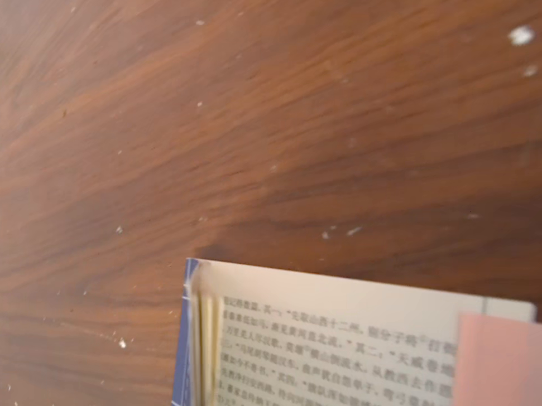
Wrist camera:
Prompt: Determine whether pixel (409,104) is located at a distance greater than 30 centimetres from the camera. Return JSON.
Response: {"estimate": false}

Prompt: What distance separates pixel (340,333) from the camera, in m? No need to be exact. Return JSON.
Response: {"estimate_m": 0.14}

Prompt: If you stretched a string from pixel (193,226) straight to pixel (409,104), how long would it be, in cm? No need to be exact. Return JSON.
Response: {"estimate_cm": 10}

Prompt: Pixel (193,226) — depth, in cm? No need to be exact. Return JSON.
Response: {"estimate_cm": 19}

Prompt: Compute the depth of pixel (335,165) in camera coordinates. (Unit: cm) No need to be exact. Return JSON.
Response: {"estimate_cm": 16}

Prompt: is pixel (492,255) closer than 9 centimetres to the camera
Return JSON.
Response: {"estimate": false}

